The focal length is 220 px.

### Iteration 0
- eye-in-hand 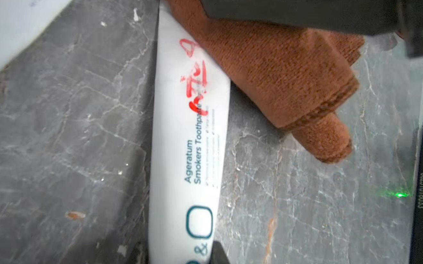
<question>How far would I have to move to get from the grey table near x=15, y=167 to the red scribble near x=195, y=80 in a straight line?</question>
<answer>88 mm.</answer>

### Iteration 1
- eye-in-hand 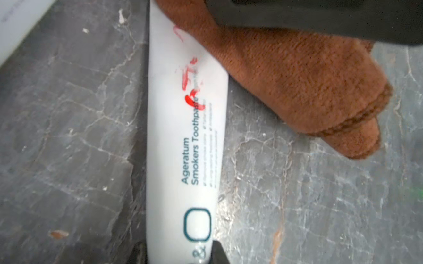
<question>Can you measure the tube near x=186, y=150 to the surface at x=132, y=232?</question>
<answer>43 mm.</answer>
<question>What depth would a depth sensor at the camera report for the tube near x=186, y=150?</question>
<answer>96 mm.</answer>
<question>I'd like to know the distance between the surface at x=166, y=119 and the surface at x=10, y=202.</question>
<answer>71 mm.</answer>

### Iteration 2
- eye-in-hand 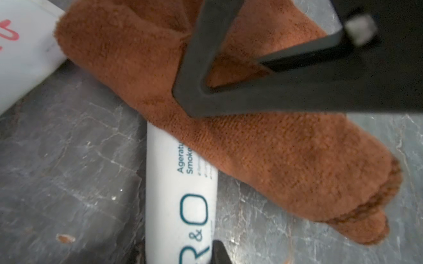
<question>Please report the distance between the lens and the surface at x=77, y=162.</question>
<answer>92 mm.</answer>
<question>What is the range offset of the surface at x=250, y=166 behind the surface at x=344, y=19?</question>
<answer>40 mm.</answer>
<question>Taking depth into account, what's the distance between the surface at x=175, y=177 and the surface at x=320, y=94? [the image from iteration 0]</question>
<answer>85 mm.</answer>
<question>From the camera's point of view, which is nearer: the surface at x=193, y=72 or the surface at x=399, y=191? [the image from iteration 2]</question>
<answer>The surface at x=193, y=72.</answer>
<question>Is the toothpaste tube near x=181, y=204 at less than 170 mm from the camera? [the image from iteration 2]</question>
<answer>Yes.</answer>
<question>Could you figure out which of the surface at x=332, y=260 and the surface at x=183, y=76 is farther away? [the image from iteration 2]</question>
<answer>The surface at x=332, y=260.</answer>
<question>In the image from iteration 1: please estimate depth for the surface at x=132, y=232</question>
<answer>92 mm.</answer>
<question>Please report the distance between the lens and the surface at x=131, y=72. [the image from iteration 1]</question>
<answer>104 mm.</answer>
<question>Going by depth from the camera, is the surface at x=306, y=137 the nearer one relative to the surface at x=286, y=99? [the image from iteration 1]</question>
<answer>No.</answer>
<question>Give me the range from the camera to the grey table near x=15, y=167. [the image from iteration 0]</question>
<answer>72 mm.</answer>
